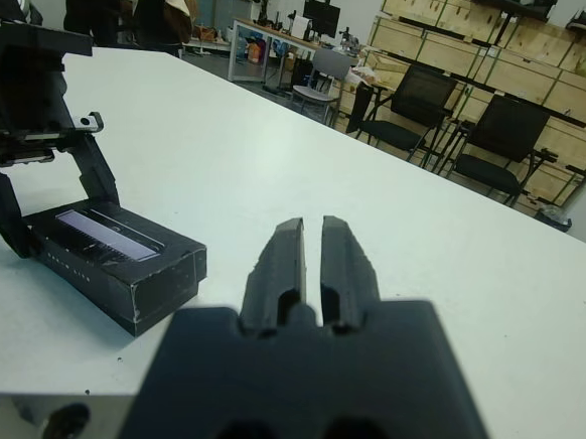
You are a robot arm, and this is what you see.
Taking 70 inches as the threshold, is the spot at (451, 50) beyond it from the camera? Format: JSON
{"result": true}
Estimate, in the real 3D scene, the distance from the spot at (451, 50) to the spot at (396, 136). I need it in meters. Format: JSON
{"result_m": 1.122}
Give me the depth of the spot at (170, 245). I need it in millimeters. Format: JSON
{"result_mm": 189}
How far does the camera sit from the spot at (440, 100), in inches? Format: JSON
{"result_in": 95.9}
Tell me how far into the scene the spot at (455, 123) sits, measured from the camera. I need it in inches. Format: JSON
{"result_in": 102.1}
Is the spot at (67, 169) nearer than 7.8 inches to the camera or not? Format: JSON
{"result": false}
